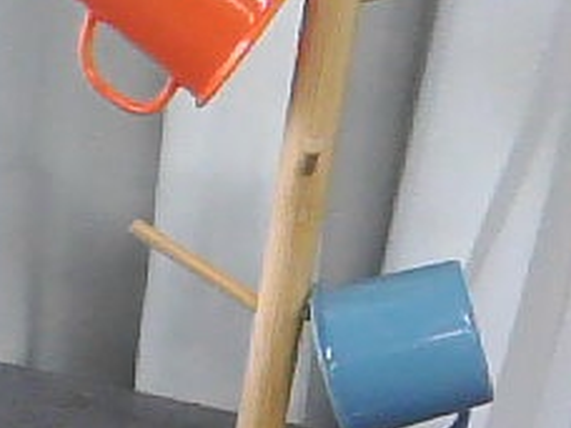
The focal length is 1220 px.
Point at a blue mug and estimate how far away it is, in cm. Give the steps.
Pixel: (399, 346)
Edge pixels: (327, 382), (481, 348)
Size in the image = √((481 − 327)² + (382 − 348)²) = 158 px
Actual size ≈ 6.7 cm
Distance from the camera = focal length × actual size / size in the image = 1220 × 6.7 / 158 = 51.7 cm
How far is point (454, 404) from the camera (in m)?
0.53
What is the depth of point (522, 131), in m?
0.62
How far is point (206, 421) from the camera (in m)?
0.70
